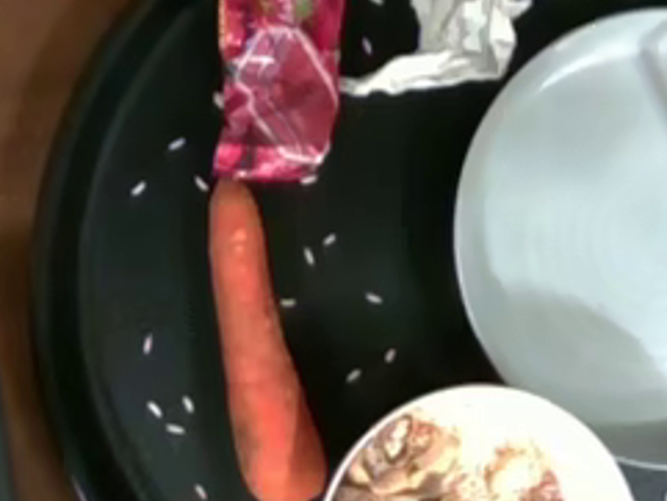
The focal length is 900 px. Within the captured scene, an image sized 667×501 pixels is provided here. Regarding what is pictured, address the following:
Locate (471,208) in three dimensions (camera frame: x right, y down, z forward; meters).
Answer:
(0.056, -0.017, 0.372)

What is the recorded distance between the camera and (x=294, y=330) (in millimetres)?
368

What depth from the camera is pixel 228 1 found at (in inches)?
13.77

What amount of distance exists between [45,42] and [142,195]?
0.244ft

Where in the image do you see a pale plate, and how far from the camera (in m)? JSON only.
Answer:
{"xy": [618, 244], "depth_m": 0.387}

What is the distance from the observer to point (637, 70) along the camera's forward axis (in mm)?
387

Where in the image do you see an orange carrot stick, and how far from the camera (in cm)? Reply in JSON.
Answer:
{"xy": [264, 341], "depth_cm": 34.3}

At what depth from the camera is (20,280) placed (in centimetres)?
35.5

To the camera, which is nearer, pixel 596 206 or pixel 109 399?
pixel 109 399

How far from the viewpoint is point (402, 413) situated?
1.120 feet

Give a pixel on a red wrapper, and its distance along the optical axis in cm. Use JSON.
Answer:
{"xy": [280, 26], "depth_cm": 35.7}

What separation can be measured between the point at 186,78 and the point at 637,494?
256 mm

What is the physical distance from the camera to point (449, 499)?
34.8 cm

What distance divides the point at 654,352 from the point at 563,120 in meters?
0.106

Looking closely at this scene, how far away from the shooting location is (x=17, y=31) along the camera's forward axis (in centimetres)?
35.7

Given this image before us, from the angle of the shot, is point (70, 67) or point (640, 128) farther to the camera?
point (640, 128)

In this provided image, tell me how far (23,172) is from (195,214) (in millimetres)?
71

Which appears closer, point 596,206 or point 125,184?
point 125,184

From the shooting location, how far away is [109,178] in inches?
14.04

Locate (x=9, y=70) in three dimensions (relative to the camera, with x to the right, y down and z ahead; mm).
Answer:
(-132, -73, 356)

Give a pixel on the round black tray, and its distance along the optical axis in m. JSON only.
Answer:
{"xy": [106, 275], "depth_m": 0.357}
